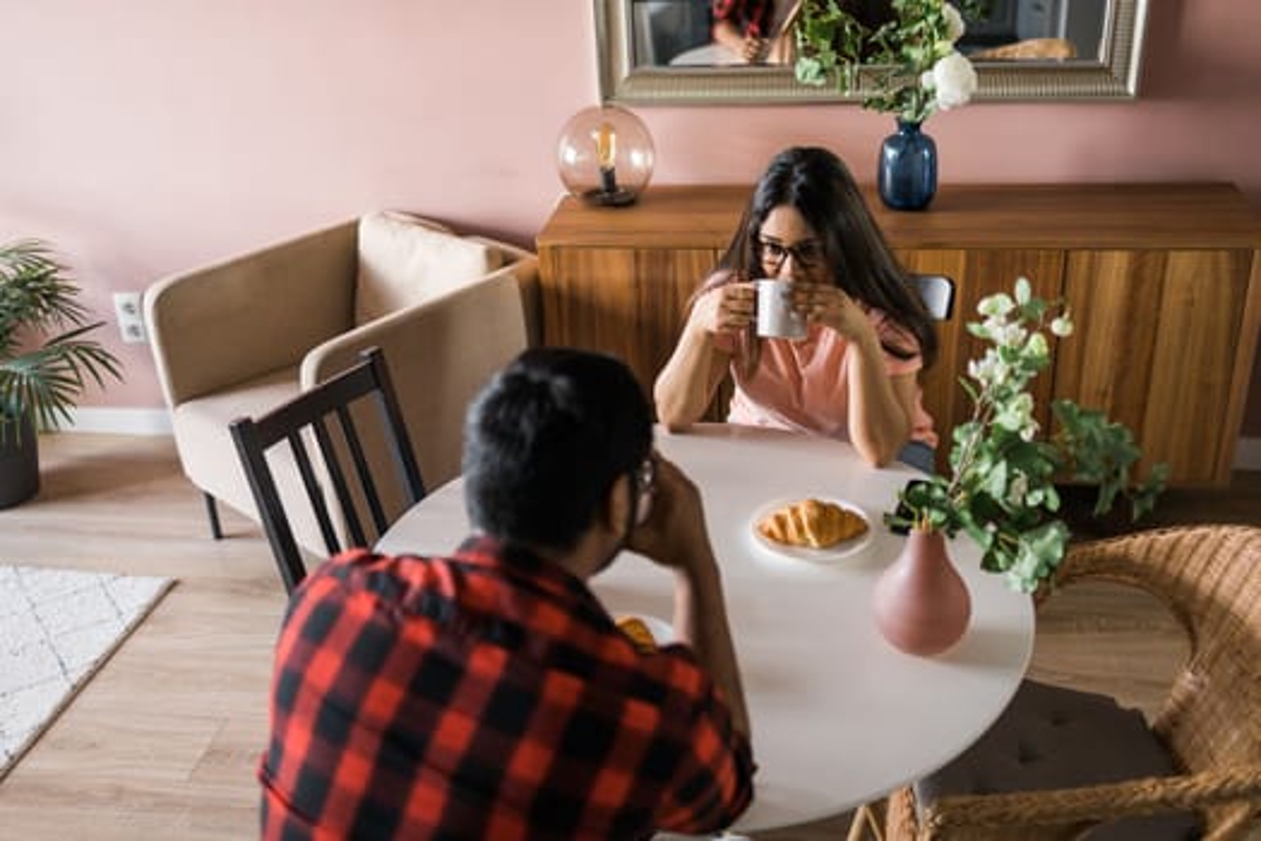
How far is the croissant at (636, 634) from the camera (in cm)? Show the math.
Edges: (622, 618), (654, 647)
True span ≈ 5.4 cm
Span in pixels = √((654 − 622)² + (647 − 618)²) = 43 px
Focal length ≈ 1180 px
Depth = focal length × true span / span in pixels = 1180 × 5.4 / 43 = 148.2 cm
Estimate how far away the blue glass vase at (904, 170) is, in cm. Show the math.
Edges: (906, 120), (906, 211)
True span ≈ 21.4 cm
Span in pixels = 211 − 120 = 91 px
Depth = focal length × true span / span in pixels = 1180 × 21.4 / 91 = 277.5 cm
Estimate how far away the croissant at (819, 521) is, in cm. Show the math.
Edges: (759, 519), (869, 529)
True span ≈ 15.6 cm
Span in pixels = √((869 − 759)² + (529 − 519)²) = 110 px
Depth = focal length × true span / span in pixels = 1180 × 15.6 / 110 = 167.3 cm
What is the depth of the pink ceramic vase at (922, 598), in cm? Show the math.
Edges: (923, 525), (923, 657)
True span ≈ 16.0 cm
Span in pixels = 657 − 525 = 132 px
Depth = focal length × true span / span in pixels = 1180 × 16.0 / 132 = 143.0 cm
